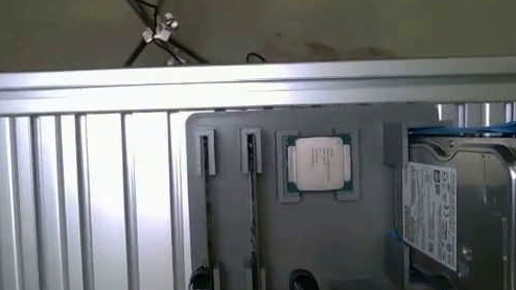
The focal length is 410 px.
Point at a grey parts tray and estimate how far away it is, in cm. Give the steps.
Pixel: (331, 233)
Edge pixels: (191, 228), (392, 219)
Size in the image = √((392 − 191)² + (228 − 219)²) = 201 px
True size ≈ 16.5 cm
Depth = focal length × true size / size in the image = 410 × 16.5 / 201 = 33.7 cm
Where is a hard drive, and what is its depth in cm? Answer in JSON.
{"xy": [475, 214], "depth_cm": 22.0}
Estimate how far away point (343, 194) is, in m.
0.33
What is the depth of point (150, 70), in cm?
34.3
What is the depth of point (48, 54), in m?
1.23
